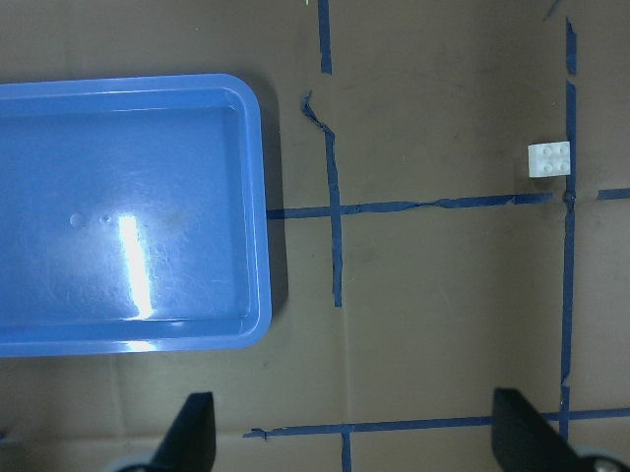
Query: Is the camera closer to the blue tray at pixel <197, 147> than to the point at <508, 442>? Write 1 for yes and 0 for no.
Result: 0
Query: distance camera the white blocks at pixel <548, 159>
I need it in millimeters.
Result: 435
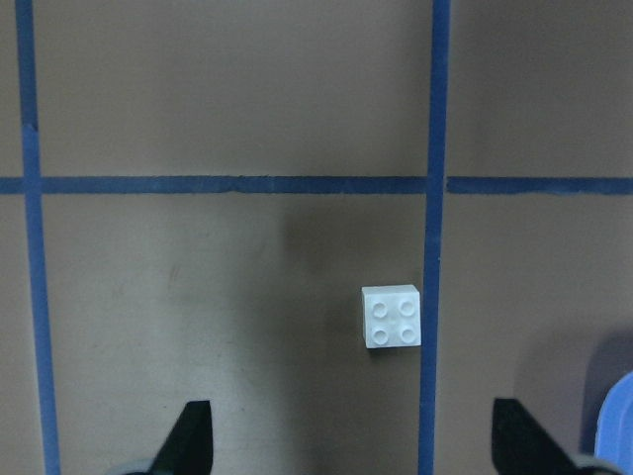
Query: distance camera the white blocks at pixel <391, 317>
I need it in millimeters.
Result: 244
